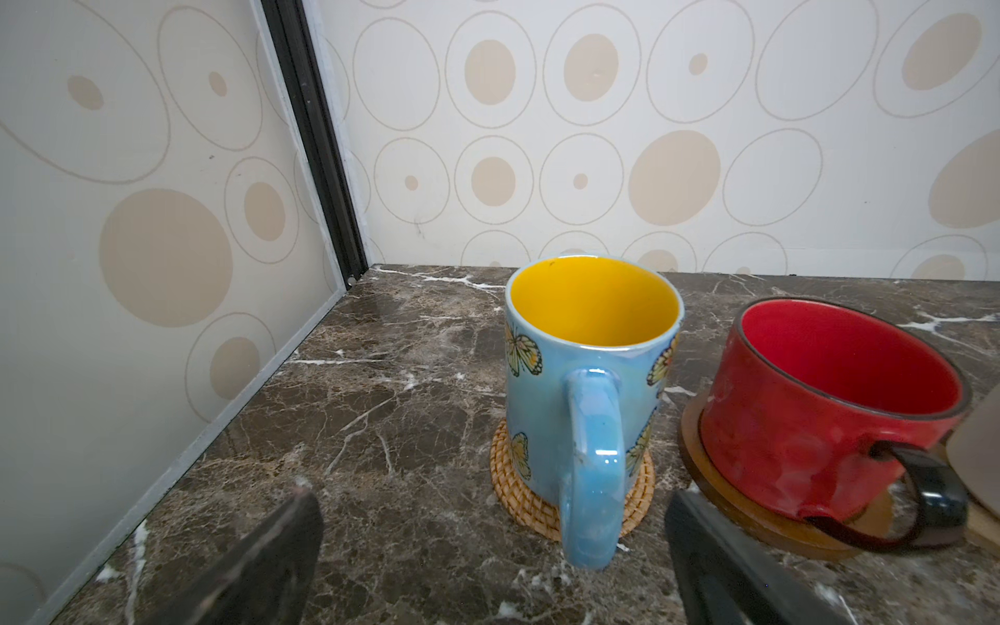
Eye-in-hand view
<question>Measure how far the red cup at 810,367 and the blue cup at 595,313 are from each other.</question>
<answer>14.4 centimetres</answer>
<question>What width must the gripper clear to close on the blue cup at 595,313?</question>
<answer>7.1 centimetres</answer>
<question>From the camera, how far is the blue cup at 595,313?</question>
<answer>20.9 centimetres</answer>
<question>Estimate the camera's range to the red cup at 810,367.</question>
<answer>22.1 centimetres</answer>
